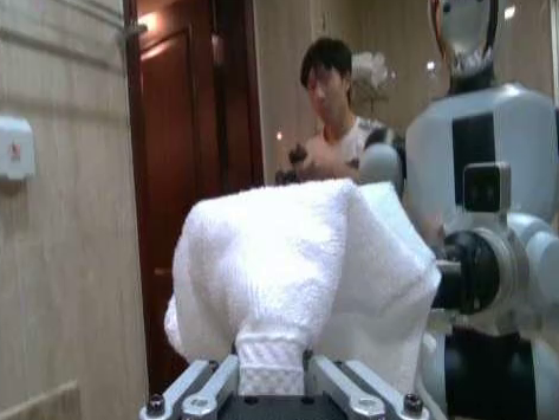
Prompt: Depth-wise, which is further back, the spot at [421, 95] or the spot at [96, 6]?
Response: The spot at [421, 95], it's more distant.

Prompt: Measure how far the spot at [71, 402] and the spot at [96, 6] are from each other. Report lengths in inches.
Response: Straight line: 33.6 inches.

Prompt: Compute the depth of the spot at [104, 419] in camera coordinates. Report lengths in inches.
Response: I'd say 42.0 inches.

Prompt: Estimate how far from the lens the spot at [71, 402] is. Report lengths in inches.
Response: Roughly 38.5 inches.

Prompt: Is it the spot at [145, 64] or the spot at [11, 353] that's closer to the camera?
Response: The spot at [11, 353] is closer to the camera.

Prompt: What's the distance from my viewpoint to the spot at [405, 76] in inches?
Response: Roughly 106.2 inches.

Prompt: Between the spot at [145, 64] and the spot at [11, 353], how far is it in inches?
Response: It's about 60.6 inches.

